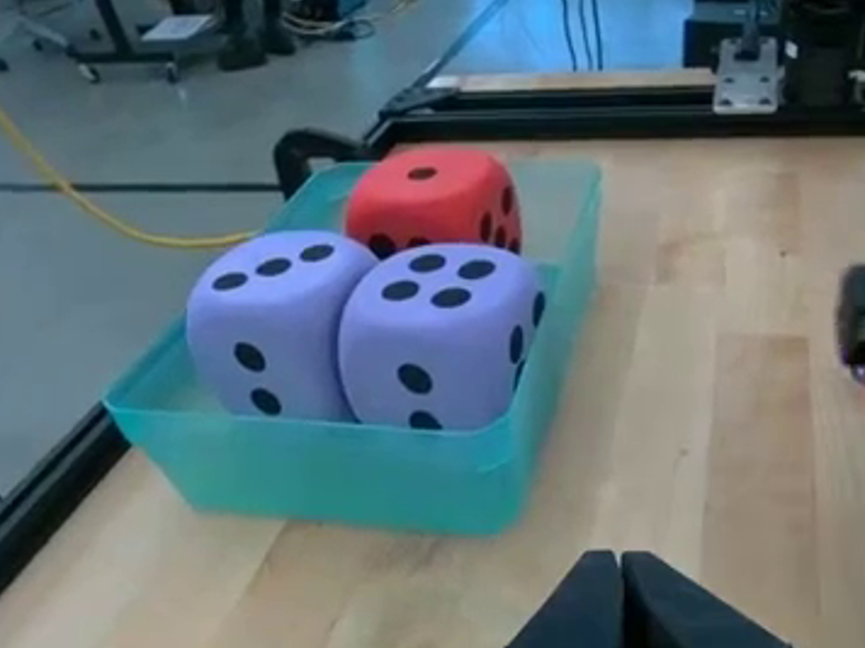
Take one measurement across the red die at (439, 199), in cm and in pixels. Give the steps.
Physical size ≈ 9.6 cm
Opposite edges: (349, 204), (516, 195)
Size in pixels = √((516 − 349)² + (204 − 195)²) = 167 px
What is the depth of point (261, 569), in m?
0.34
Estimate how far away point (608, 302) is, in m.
0.47
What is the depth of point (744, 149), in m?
0.62
